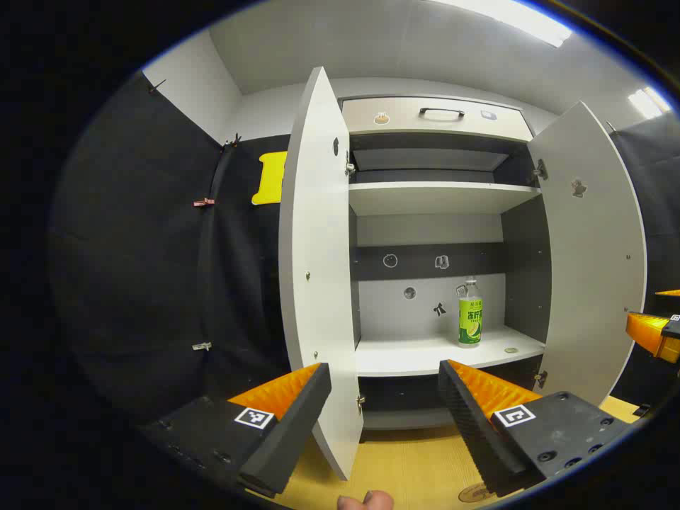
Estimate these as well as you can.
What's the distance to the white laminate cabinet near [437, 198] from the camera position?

20.8 in

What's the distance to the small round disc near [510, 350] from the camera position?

15.5 in

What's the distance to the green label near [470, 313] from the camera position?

19.2 in

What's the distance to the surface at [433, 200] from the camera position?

21.6 in

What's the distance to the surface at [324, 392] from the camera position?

5.0 in

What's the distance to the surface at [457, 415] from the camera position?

3.0 in

